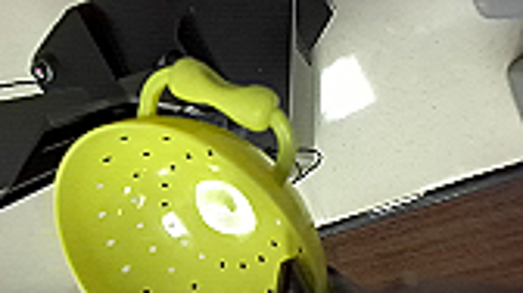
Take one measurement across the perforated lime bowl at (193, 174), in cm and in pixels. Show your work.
Actual size ≈ 11.1 cm
Edges: (57, 174), (287, 174)
Size in the image = 287 − 57 = 230 px
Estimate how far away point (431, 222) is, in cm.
79.8
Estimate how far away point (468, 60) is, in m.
0.671
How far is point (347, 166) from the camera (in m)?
0.820
